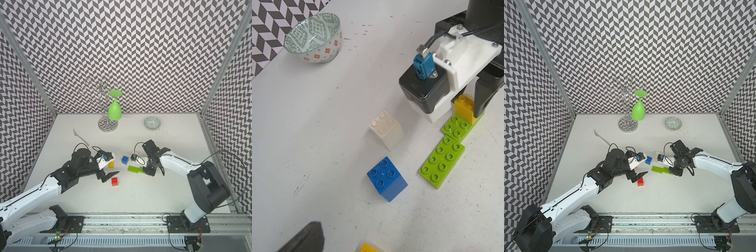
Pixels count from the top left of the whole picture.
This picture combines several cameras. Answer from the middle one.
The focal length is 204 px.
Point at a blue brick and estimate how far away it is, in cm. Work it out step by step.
Location: (387, 178)
Opposite edges: (376, 165), (398, 195)
Span in the image = √((398 - 376)² + (195 - 165)²) = 37 px
Real span ≈ 4.4 cm
Depth = focal length × real span / span in the image = 204 × 4.4 / 37 = 24.3 cm
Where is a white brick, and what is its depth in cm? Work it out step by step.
Location: (386, 129)
Opposite edges: (376, 118), (399, 142)
Span in the image = √((399 - 376)² + (142 - 118)²) = 33 px
Real span ≈ 4.6 cm
Depth = focal length × real span / span in the image = 204 × 4.6 / 33 = 28.4 cm
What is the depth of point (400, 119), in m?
0.320
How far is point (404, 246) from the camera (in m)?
0.230
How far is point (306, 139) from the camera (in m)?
0.333
